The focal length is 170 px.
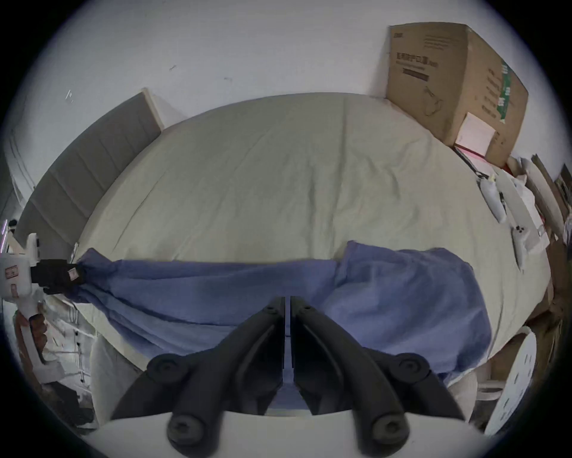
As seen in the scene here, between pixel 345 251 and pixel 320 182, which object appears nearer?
pixel 345 251

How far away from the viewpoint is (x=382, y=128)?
1.316 ft

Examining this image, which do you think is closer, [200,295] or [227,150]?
[200,295]

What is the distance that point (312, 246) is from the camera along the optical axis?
0.214 metres

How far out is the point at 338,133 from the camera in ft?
1.268

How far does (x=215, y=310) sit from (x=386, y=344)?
7.75 inches

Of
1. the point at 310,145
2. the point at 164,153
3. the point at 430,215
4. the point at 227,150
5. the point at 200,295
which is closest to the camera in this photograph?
the point at 200,295

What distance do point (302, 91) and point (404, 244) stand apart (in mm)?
977

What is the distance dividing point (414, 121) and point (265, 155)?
2.100ft

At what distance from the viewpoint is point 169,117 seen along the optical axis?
825 millimetres

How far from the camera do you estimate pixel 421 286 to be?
157mm

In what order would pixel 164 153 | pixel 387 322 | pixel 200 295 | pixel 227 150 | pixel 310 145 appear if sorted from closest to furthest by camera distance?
pixel 387 322, pixel 200 295, pixel 310 145, pixel 227 150, pixel 164 153

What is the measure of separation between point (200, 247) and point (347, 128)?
47.0 centimetres

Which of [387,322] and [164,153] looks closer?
[387,322]

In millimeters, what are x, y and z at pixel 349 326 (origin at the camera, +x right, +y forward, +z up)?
(66, 148, -100)

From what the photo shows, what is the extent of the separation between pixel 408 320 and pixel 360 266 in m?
0.090

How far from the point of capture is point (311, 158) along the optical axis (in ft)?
1.066

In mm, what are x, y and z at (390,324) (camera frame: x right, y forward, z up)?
(114, 143, -104)

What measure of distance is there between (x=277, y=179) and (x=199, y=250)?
18.1 cm

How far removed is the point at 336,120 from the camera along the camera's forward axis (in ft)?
1.460

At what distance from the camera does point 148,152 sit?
61.6 cm

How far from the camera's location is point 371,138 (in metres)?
0.363

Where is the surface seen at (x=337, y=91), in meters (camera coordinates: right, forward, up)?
(0.294, 0.731, 0.785)
